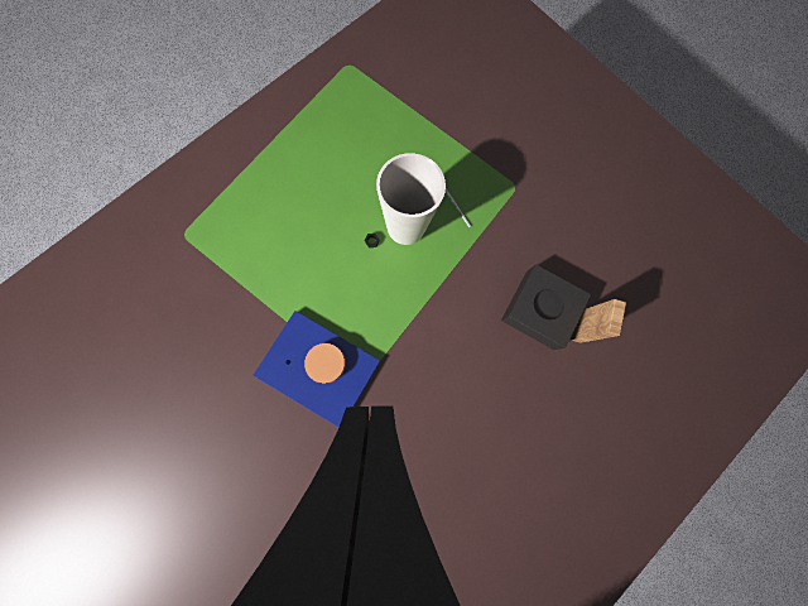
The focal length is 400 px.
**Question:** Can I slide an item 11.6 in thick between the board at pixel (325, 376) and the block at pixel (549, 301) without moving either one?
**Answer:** No.

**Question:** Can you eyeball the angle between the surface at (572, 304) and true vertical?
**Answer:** About 90 degrees.

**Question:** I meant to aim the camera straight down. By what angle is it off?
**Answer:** About 11 degrees.

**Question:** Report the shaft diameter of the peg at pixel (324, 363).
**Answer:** About 1.7 in.

